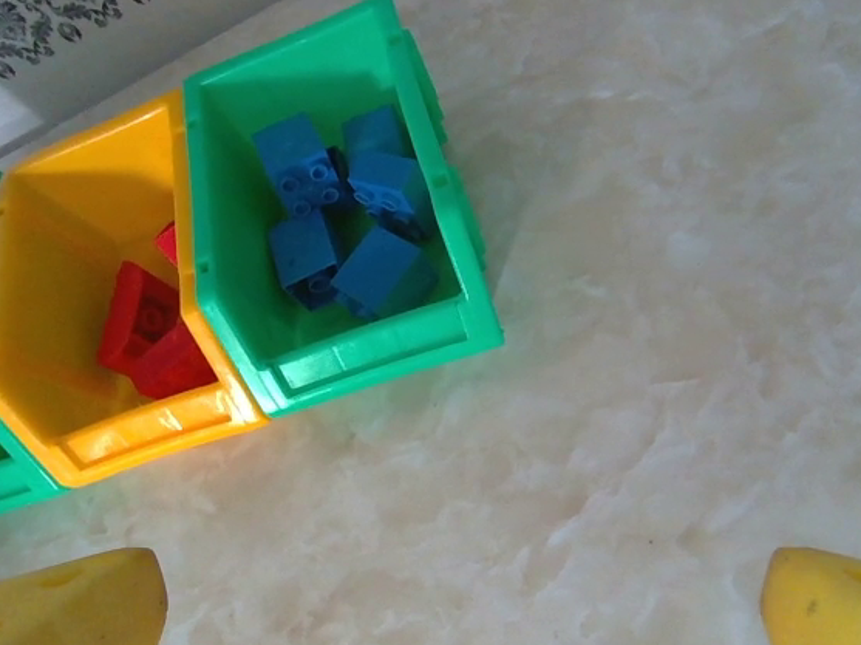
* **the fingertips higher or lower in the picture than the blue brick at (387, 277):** lower
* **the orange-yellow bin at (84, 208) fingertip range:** 37.4 centimetres
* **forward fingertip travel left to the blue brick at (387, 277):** 21.4 centimetres
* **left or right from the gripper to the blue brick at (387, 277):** left
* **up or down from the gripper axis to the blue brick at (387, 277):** down
